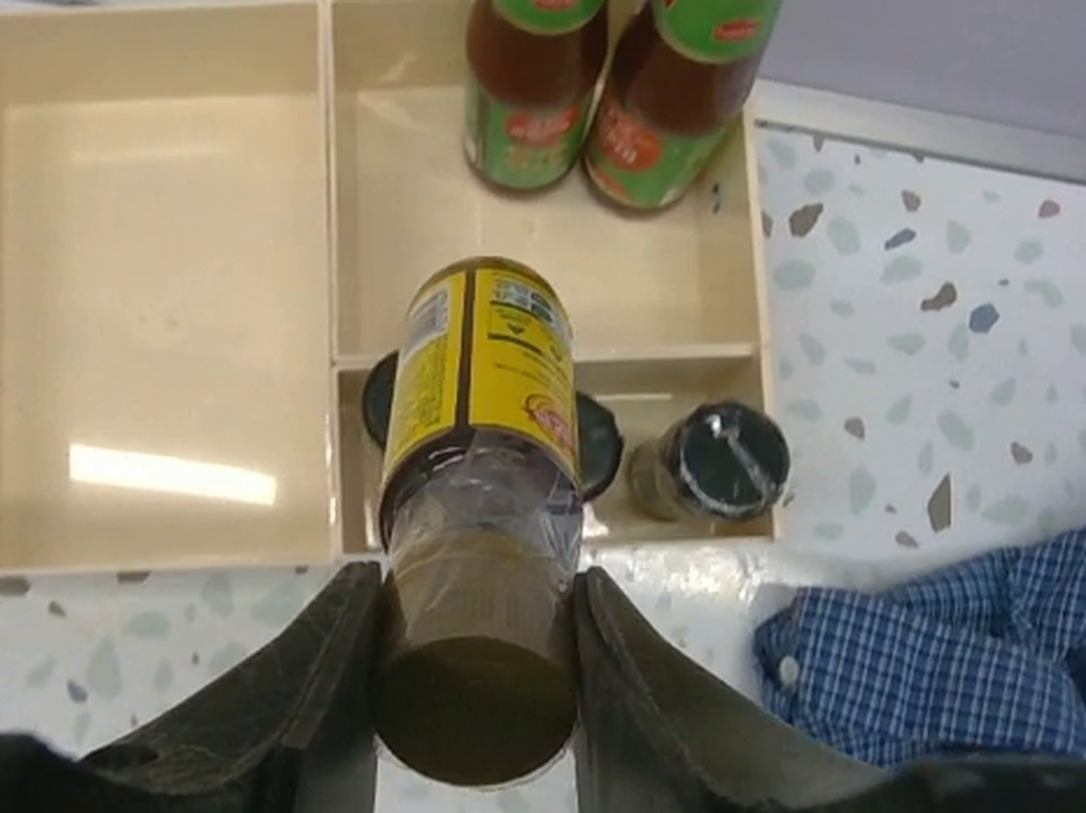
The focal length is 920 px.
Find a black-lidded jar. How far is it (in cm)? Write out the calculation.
Pixel: (723, 462)
Edge pixels: (708, 404), (708, 518)
Span in pixels = 518 - 404 = 114 px
Physical span ≈ 3.9 cm
Distance from the camera = focal length · physical span / span in pixels = 920 · 3.9 / 114 = 31.5 cm
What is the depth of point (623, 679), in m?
0.093
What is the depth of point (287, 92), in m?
0.426
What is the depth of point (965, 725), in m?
0.345
